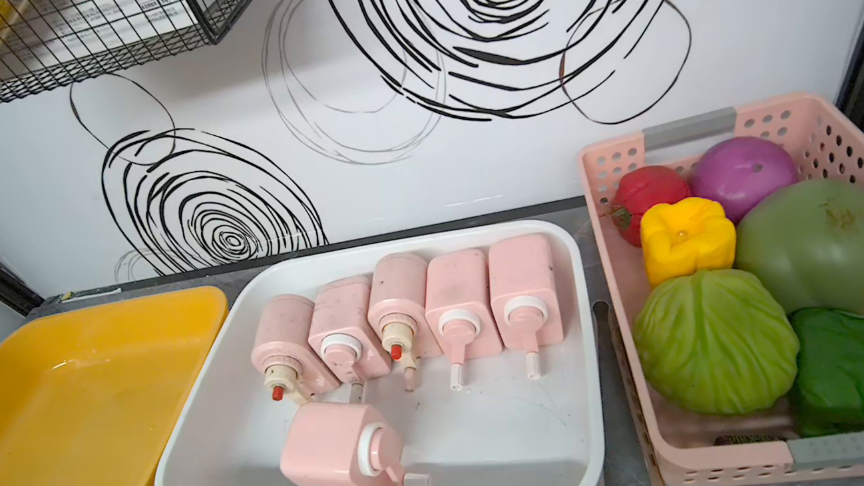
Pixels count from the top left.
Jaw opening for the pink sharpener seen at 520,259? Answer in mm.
Best guess: 53 mm.
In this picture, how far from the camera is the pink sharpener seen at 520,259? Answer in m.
Approximately 0.37 m.
